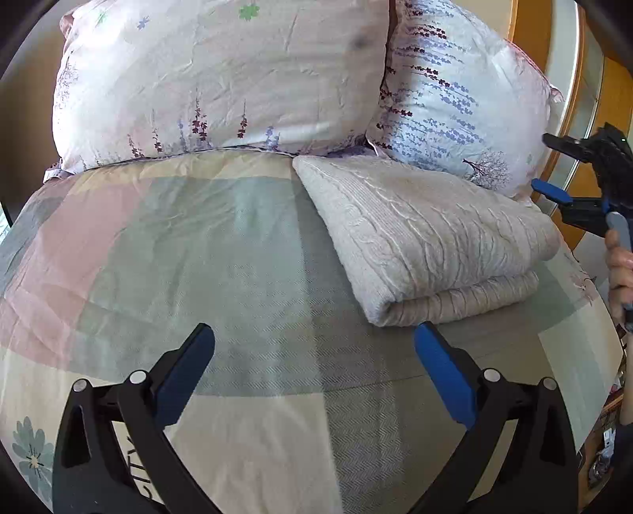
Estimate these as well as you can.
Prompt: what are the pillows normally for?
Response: resting your head on

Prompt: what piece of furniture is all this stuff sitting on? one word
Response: Bed

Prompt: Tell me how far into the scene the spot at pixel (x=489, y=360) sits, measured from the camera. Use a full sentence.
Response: The spot at pixel (x=489, y=360) has a depth from the camera of 13.2 centimetres.

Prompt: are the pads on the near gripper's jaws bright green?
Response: No, the pads are blue.

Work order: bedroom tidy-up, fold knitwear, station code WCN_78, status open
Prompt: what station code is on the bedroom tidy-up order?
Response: WCN_78

